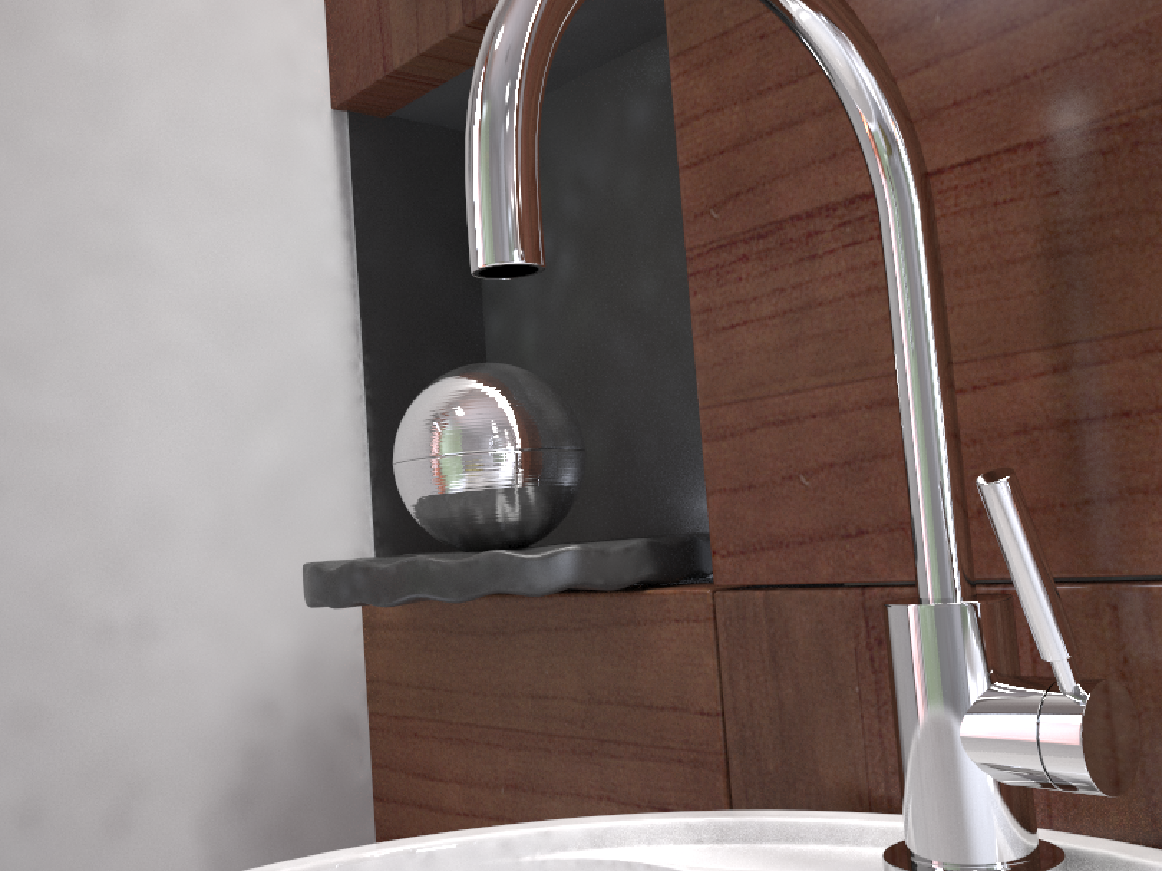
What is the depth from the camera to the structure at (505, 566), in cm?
69.1
